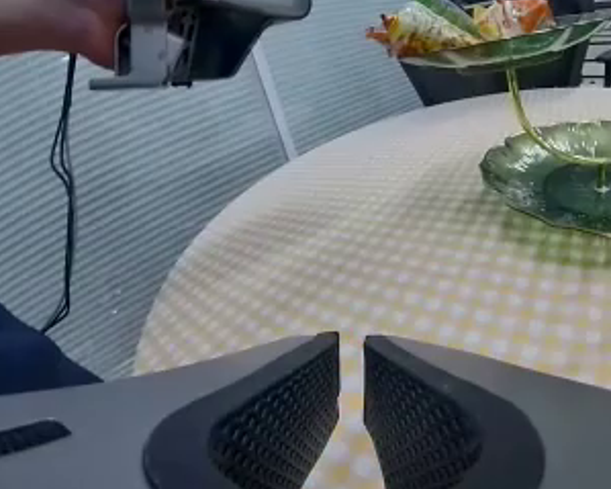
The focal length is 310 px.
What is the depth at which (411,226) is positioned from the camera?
1.077ft

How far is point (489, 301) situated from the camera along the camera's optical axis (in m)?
0.212

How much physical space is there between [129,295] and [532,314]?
904 millimetres

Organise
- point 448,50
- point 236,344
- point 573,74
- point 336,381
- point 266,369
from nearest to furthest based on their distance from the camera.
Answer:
point 266,369 → point 336,381 → point 448,50 → point 236,344 → point 573,74

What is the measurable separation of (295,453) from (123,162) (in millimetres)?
797

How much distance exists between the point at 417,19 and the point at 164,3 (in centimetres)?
19.4

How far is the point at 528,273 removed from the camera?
0.703ft

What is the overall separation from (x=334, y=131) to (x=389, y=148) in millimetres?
450

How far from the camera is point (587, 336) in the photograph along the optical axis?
0.153 m

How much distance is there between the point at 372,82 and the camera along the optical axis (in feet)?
3.196

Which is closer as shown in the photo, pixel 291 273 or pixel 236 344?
pixel 236 344

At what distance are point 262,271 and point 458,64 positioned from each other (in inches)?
11.41

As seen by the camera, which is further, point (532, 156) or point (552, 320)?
point (532, 156)

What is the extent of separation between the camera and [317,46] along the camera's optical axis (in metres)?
0.830

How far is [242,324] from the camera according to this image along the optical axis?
29.8 centimetres

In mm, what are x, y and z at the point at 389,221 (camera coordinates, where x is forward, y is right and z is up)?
(351, 97, 25)

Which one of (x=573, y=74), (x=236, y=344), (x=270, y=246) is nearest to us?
(x=236, y=344)

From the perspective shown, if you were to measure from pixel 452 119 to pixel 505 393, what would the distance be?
0.662m

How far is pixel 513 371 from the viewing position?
0.247 feet

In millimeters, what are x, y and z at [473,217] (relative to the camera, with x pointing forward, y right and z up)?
(298, 177, 24)

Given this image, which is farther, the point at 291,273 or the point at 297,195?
the point at 297,195

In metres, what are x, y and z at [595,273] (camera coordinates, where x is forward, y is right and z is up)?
(0.182, 0.222, -0.033)

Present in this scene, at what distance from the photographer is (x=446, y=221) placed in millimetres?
311
